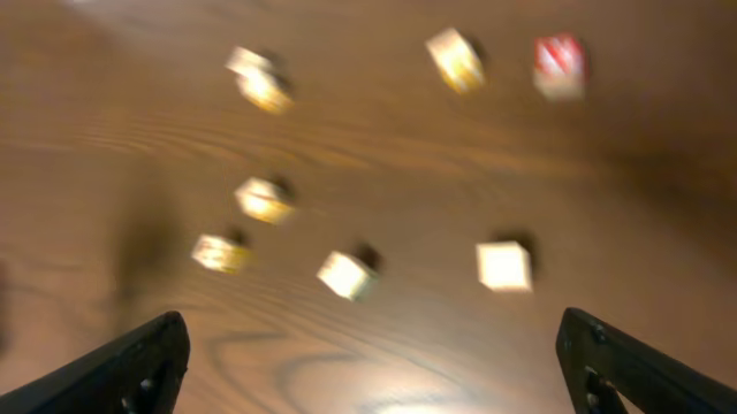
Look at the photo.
Operator: Distance, the whitish block located at (502, 257) to the pale cube located at (219, 253)?
Robot: 28.9 centimetres.
Operator: How far into the scene is the whitish block located at (502, 257), counting from the camera?
Robot: 28.2 centimetres.
Operator: gripper aperture needed for the whitish block located at (502, 257)?
Robot: 3.5 centimetres.
